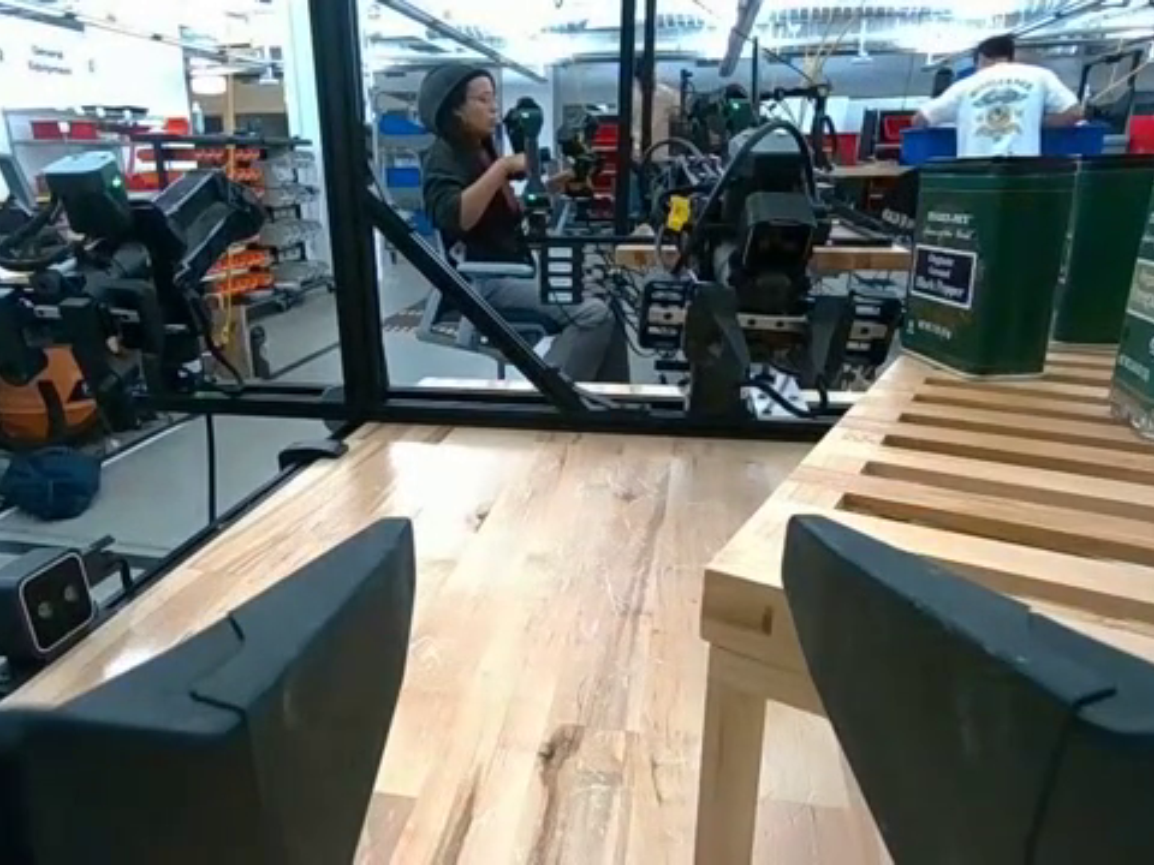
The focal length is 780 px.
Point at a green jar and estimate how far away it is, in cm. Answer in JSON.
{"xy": [996, 203], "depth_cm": 27.8}
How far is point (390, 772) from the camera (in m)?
0.339
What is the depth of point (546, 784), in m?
0.331
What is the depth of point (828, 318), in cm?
52.8
